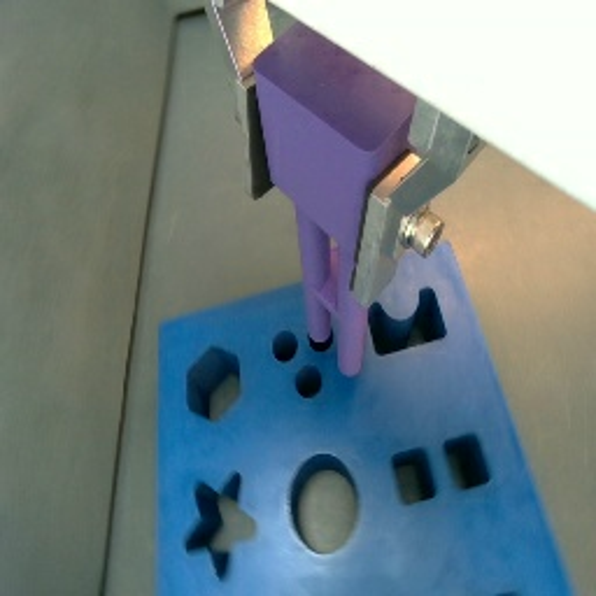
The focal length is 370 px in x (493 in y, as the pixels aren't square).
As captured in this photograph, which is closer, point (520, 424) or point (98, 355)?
point (520, 424)

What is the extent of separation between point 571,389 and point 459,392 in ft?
0.358

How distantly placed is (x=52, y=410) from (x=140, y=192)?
7.43 inches

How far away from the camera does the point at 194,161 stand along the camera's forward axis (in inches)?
16.32

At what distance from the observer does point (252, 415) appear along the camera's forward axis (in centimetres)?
24.9

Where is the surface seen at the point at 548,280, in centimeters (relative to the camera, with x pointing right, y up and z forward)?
(21.8, 1.3, 30.5)

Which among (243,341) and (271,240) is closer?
(243,341)

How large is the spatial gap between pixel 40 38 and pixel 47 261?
0.185m

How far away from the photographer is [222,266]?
1.174 ft

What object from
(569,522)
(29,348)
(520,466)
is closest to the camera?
(520,466)

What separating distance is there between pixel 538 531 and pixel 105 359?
12.83 inches

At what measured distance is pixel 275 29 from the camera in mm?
489

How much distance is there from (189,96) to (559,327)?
435 mm

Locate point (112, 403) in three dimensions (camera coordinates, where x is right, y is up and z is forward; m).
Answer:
(-0.152, -0.066, 0.309)

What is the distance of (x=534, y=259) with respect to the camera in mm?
314

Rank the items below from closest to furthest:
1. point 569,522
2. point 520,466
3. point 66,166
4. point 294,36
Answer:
point 294,36 < point 520,466 < point 569,522 < point 66,166

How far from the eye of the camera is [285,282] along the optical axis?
1.118ft

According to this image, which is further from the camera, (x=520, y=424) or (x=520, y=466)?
(x=520, y=424)

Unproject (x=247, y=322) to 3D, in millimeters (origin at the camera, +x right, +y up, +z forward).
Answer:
(-32, -12, 275)

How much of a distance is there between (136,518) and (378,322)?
0.221 meters

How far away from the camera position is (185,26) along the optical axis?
51.4 cm

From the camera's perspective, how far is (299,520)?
0.264 meters

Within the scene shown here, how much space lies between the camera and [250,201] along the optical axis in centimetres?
38.2
